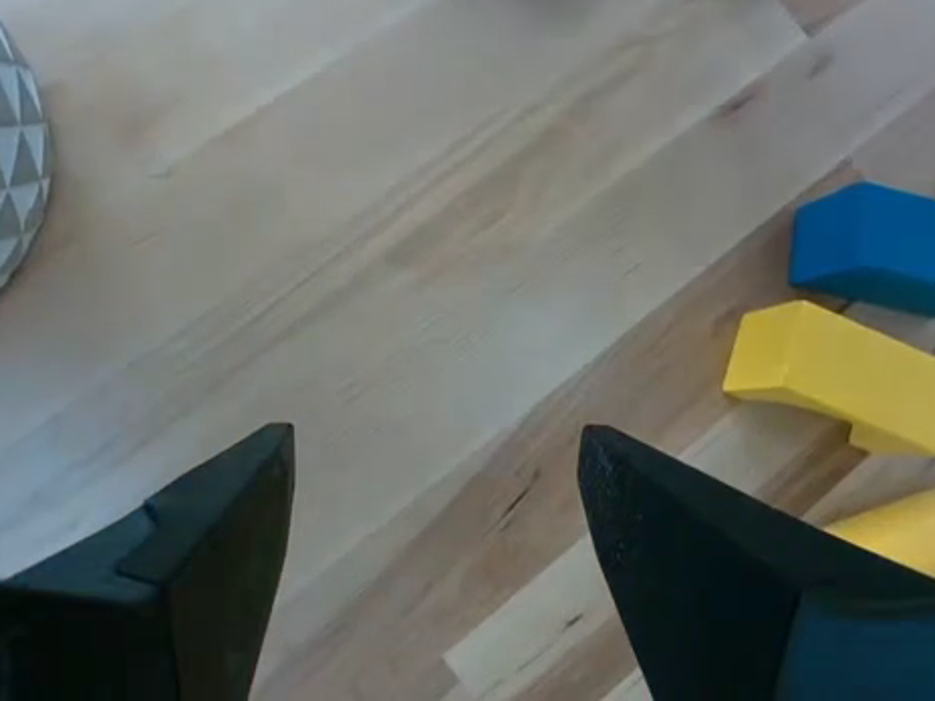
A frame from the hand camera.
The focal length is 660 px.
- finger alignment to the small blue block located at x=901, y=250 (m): 0.153 right and 0.013 up
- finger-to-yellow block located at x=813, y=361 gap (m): 0.150
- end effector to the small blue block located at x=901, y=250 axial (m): 0.108
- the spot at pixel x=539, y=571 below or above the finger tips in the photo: below
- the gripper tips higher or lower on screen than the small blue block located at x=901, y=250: lower
